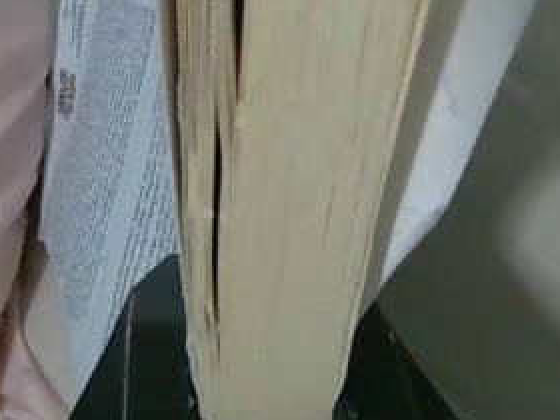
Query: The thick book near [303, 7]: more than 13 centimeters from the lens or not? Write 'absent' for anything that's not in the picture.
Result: no
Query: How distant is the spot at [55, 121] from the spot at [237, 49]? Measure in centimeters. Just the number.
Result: 20.0
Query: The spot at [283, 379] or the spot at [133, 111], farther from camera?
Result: spot at [133, 111]
